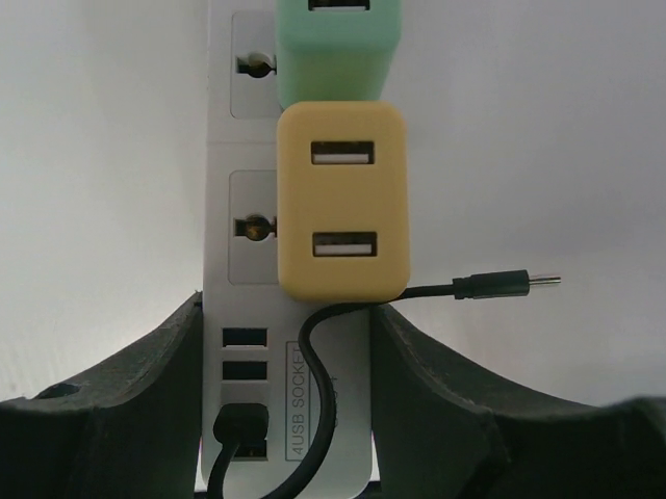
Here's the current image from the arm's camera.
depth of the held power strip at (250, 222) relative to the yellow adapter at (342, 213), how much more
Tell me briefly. My estimate is 0.031 m.
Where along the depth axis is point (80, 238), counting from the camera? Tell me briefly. Looks like 0.205 m.
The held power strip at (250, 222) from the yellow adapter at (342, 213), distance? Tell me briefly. It comes to 0.040 m.
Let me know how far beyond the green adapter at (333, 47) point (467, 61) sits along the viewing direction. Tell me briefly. I'd say 0.096 m.
